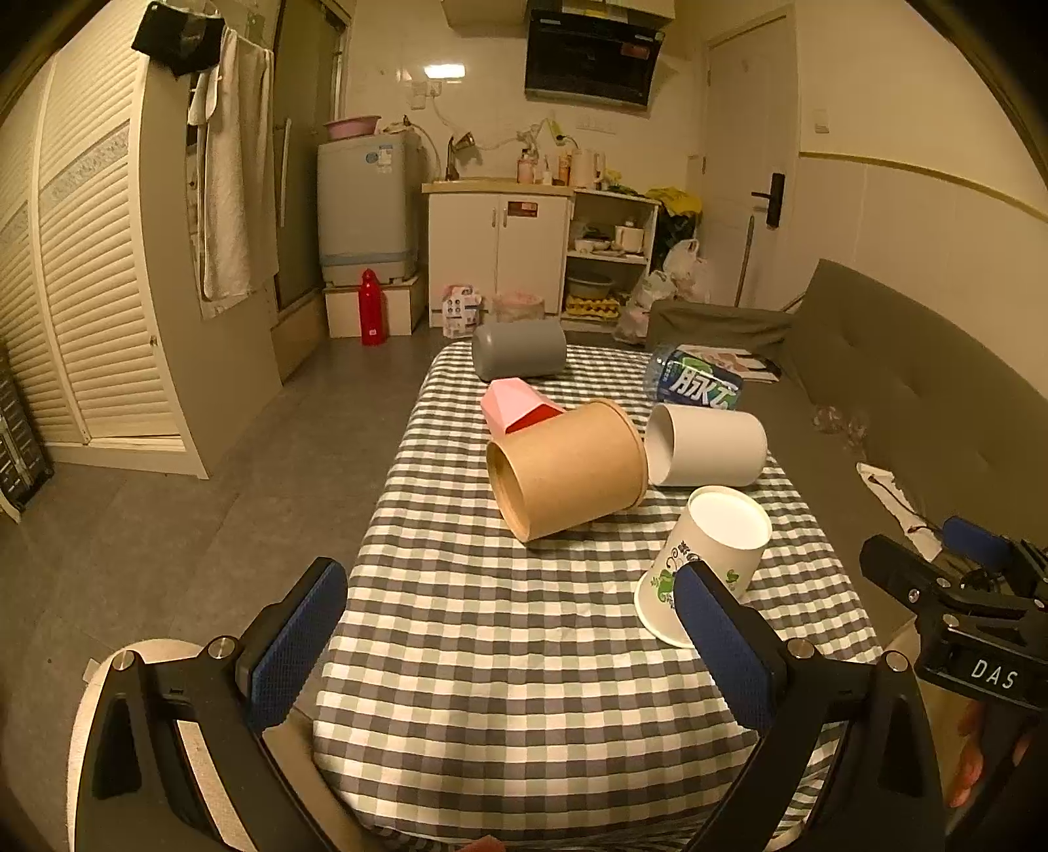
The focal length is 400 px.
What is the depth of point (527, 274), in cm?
190.9
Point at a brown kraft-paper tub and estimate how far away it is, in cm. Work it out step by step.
Location: (573, 468)
Edges: (551, 419), (587, 521)
Span in pixels = sqrt((587 - 551)^2 + (521 - 419)^2) = 108 px
Real span ≈ 7.0 cm
Distance = focal length * real span / span in pixels = 400 * 7.0 / 108 = 25.9 cm
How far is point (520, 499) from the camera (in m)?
0.282
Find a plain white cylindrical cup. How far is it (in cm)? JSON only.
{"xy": [693, 445], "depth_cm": 29.2}
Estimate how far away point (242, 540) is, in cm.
83.5
